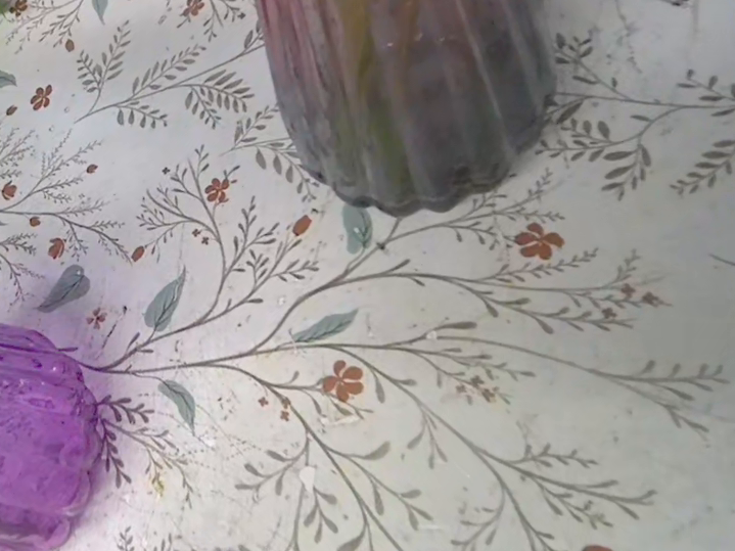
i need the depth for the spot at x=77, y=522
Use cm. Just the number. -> 30.5
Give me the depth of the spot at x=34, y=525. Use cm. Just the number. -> 26.2
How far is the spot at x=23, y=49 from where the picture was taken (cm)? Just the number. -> 40.0
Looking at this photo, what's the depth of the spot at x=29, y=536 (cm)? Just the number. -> 26.3
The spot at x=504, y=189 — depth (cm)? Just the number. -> 32.0
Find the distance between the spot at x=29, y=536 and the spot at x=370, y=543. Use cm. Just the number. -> 13.4
